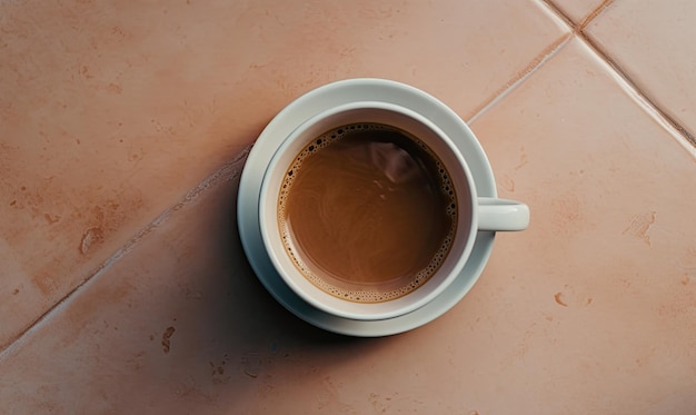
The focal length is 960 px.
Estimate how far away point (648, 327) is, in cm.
47.2
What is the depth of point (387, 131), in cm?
42.4
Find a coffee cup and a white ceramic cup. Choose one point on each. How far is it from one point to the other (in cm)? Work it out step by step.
Coffee cup: at (373, 210), depth: about 43.0 cm
White ceramic cup: at (459, 179), depth: about 40.0 cm
Gap in the image plane: about 3.8 cm
Depth gap = 43.0 - 40.0 = 3.0 cm
Total distance = sqrt(gap in the image plane^2 + depth gap^2) = sqrt(3.8^2 + 3.0^2) = 4.8 cm
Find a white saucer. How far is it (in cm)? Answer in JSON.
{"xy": [295, 121], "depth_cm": 42.5}
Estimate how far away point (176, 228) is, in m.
0.456
